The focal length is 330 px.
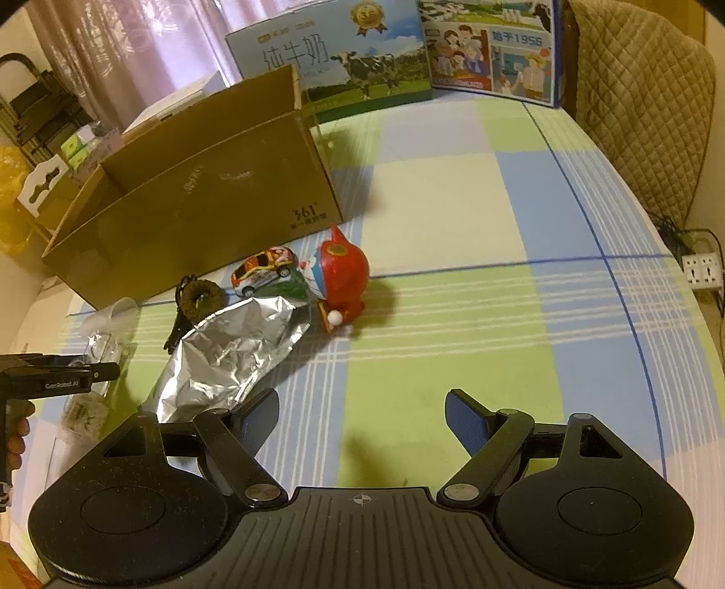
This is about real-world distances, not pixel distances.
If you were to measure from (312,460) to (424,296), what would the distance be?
145mm

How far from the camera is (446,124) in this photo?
15.67 inches

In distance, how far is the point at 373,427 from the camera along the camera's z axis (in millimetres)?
212

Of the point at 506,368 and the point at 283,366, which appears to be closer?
the point at 506,368

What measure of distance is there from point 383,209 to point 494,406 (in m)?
0.22

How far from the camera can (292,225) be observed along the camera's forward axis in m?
0.31

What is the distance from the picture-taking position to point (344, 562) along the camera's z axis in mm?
41

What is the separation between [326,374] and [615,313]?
0.743 ft

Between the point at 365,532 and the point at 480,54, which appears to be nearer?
the point at 365,532

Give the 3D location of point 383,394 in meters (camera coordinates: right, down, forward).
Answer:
(0.014, 0.054, 0.223)

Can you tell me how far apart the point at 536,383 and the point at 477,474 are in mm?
164

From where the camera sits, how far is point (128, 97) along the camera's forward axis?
1114 millimetres

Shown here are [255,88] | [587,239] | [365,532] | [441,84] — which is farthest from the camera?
[441,84]

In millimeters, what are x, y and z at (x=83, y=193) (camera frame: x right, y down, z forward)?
(-380, -164, 323)

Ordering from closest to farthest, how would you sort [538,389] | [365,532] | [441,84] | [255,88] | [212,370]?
[365,532] → [538,389] → [212,370] → [255,88] → [441,84]

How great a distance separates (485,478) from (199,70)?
1689mm

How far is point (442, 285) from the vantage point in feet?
0.86

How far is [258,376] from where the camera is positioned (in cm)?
23.7

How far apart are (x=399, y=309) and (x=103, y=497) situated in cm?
23.2

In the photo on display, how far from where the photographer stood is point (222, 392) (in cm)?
22.8

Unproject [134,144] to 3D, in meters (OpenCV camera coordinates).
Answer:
(-0.329, -0.244, 0.362)

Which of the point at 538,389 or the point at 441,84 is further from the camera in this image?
the point at 441,84

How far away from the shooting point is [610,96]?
0.39m
